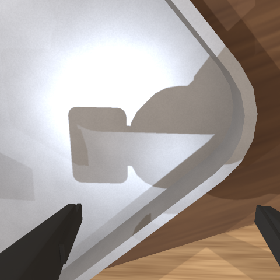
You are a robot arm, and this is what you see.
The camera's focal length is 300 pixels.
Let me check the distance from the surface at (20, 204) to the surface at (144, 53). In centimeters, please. roughly 12.8 centimeters
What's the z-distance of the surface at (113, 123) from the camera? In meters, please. roughly 0.179 meters
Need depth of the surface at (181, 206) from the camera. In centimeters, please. roughly 16.7 centimeters
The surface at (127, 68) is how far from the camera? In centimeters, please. roughly 16.8 centimeters
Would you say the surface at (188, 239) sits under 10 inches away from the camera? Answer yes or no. yes
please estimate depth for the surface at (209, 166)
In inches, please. roughly 6.7 inches
